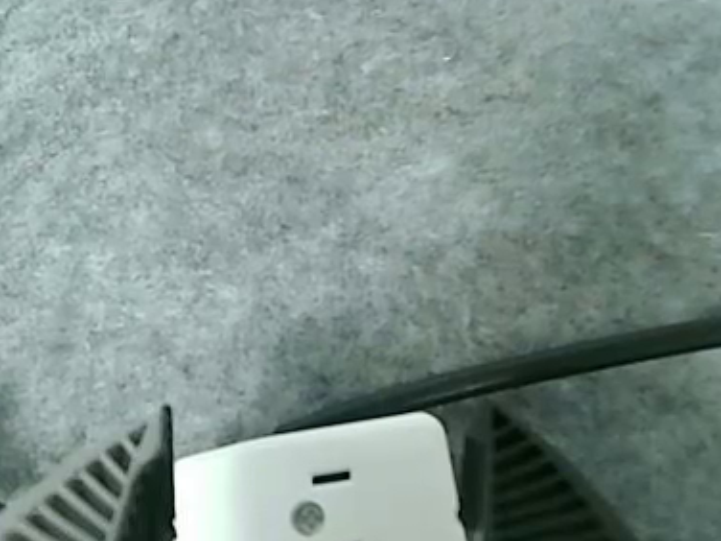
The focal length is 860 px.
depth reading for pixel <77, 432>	175 mm
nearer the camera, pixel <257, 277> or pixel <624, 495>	pixel <624, 495>
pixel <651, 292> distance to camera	170 mm
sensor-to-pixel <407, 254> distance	180 mm
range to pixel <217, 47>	207 mm
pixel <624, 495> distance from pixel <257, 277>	82 mm
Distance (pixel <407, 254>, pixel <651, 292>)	46 mm
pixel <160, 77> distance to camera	206 mm
